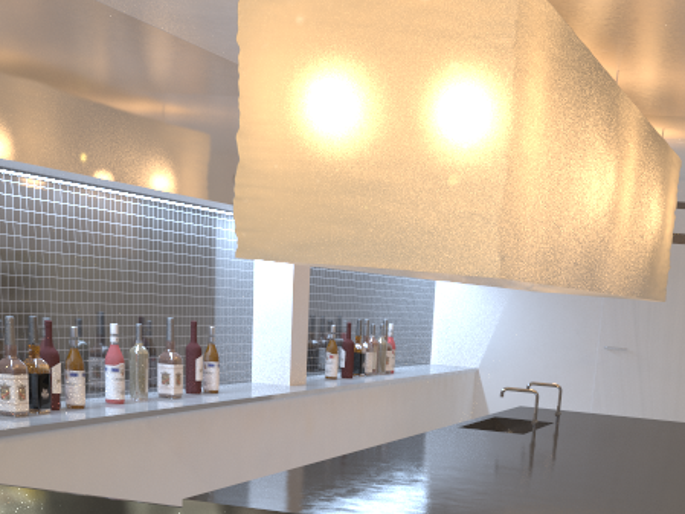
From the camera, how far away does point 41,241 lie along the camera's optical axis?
9.71ft

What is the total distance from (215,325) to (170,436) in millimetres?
738

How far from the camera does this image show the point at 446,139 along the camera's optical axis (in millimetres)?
2070

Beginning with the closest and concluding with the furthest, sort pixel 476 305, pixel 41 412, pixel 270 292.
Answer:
1. pixel 41 412
2. pixel 270 292
3. pixel 476 305

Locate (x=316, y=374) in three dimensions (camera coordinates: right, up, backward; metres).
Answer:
(-0.09, -0.39, -4.49)

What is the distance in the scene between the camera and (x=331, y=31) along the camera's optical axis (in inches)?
84.1

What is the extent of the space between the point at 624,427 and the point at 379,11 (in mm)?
2120

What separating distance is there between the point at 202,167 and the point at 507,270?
1.44 m

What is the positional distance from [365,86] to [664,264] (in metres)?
2.18

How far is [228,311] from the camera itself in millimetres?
3831

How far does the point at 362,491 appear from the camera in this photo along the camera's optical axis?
7.45ft

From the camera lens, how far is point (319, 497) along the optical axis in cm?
217

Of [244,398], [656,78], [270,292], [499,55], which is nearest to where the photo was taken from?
[499,55]

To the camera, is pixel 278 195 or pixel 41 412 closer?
pixel 278 195

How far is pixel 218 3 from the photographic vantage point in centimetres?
285

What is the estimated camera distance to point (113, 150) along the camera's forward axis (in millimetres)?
2990

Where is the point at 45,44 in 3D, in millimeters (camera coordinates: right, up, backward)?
(-559, 364, -2760)

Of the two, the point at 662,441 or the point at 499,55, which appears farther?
the point at 662,441

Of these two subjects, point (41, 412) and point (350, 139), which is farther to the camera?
point (41, 412)

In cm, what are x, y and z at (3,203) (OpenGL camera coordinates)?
(-69, 8, -284)

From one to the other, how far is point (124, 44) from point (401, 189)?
114 cm

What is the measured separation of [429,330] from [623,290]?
250 centimetres

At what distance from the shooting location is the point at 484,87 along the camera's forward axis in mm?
2046
